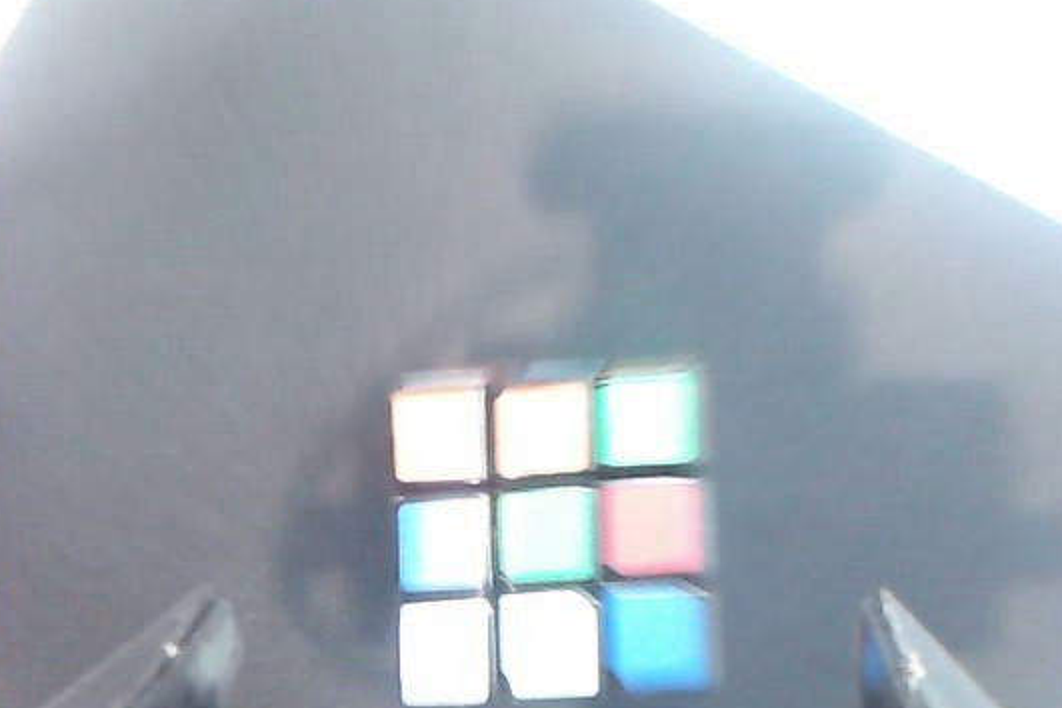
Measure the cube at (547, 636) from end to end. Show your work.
True size ≈ 1.9 cm
Opposite edges: (546, 590), (550, 696)
Size in pixels = √((550 − 546)² + (696 − 590)²) = 106 px
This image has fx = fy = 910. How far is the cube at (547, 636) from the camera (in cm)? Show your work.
Depth = focal length × true size ÷ size in pixels = 910 × 1.9 ÷ 106 = 16.3 cm
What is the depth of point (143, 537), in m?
0.224
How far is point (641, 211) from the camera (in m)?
0.225
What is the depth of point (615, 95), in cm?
22.6
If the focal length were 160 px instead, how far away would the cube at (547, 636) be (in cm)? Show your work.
Depth = focal length × true size ÷ size in pixels = 160 × 1.9 ÷ 106 = 2.9 cm
